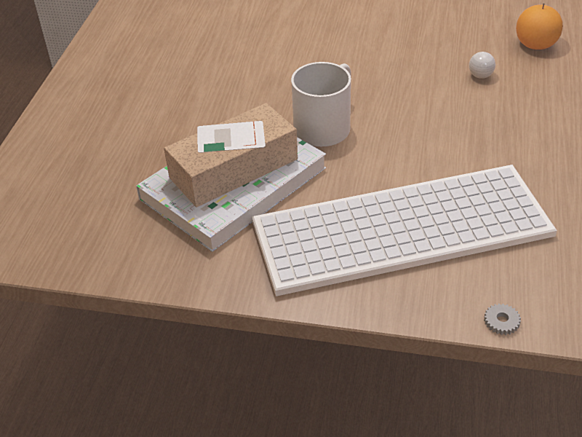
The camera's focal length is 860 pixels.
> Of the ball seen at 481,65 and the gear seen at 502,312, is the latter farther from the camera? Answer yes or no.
no
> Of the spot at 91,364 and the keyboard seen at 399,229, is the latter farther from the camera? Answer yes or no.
no
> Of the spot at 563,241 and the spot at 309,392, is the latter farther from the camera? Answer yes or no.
yes
